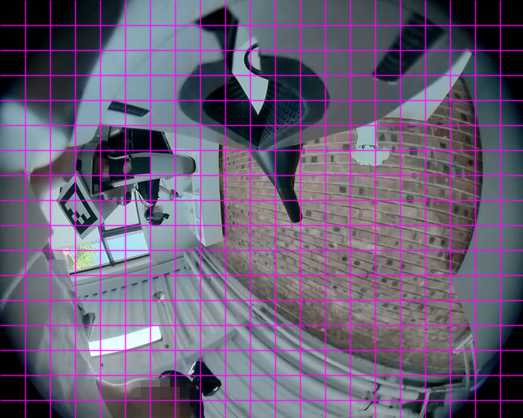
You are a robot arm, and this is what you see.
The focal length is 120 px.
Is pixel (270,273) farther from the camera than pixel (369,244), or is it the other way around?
pixel (270,273)
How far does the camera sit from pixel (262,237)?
1139 millimetres
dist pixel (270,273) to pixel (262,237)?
385 millimetres
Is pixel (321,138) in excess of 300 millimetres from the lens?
yes
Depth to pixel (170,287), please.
1764 millimetres
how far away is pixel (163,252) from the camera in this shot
2078 millimetres
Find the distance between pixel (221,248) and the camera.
1848 millimetres
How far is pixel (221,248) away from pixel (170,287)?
1368 millimetres
